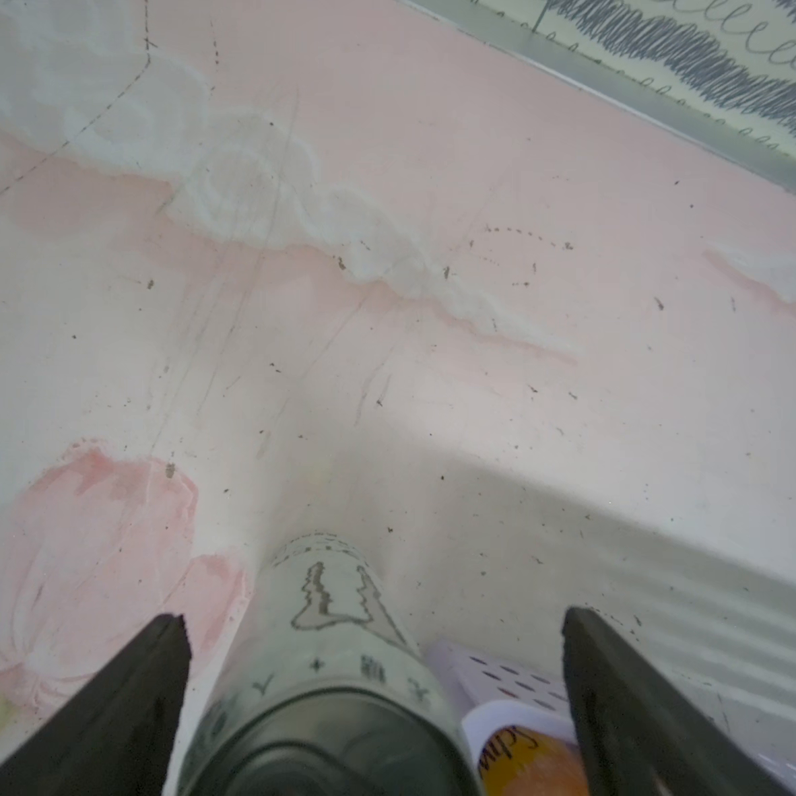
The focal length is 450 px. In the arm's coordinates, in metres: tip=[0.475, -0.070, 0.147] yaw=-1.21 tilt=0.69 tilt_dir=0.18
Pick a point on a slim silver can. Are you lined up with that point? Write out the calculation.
Slim silver can: at (337, 653)
Going straight down, the gripper lands at: (374, 638)
Error right in the picture ≈ -0.009 m
Error up in the picture ≈ 0.000 m
Picture right, in the arm's axes = (cos(yaw), sin(yaw)) = (cos(-1.21), sin(-1.21)) = (0.353, -0.936)
Picture up, in the arm's axes = (-sin(yaw), cos(yaw)) = (0.936, 0.353)
Move = error right × picture right + error up × picture up = -0.009 × (0.353, -0.936) + 0.000 × (0.936, 0.353) = (-0.003, 0.008) m
Target = tip + move = (0.475, -0.070) + (-0.003, 0.008) = (0.472, -0.062) m
Distance to move = √((-0.003)² + 0.008²) = 0.009 m
Lined up (within 0.02 m)? 0.009 < 0.02, so yes
